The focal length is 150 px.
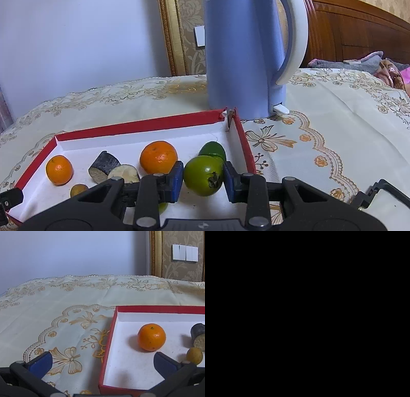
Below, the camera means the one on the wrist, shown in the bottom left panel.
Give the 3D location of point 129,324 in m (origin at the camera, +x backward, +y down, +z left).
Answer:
(-0.300, 0.020, -0.053)

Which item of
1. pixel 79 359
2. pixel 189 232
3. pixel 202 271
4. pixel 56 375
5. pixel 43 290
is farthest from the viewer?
pixel 202 271

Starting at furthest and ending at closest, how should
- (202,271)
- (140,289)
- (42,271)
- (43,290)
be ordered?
(42,271) > (202,271) > (43,290) > (140,289)

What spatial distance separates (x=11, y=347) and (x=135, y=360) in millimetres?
228

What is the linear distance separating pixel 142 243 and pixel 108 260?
0.237 m

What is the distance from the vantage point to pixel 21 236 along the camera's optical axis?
841 mm

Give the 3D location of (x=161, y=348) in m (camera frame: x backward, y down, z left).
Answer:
(-0.228, 0.055, -0.095)

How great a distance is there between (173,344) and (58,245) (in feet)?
2.917

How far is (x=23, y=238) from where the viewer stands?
2.782ft

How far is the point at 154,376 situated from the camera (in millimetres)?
182

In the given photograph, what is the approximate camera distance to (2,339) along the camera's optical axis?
0.279 metres

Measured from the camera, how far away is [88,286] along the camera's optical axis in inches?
21.02

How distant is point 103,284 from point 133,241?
1.583ft

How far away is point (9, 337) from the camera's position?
0.285 metres

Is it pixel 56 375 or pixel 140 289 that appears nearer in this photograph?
pixel 56 375

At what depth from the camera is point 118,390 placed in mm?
140

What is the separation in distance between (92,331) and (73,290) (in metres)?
0.259

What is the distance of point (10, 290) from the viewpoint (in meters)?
0.608

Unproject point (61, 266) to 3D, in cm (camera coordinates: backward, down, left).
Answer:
(-92.7, -30.6, 26.1)

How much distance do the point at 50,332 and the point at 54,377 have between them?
123mm

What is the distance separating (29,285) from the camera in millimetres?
651

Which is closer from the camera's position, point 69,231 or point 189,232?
point 189,232
